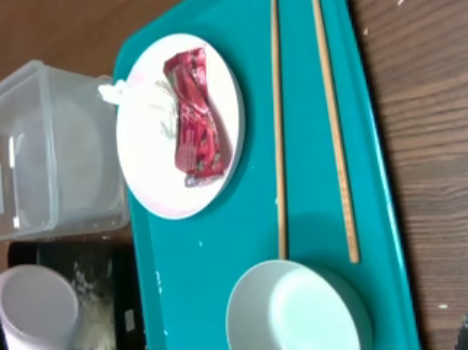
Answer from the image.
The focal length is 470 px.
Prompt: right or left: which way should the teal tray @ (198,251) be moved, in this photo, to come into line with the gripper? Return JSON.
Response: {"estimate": "right"}

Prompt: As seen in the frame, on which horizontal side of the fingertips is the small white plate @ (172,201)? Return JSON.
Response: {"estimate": "left"}

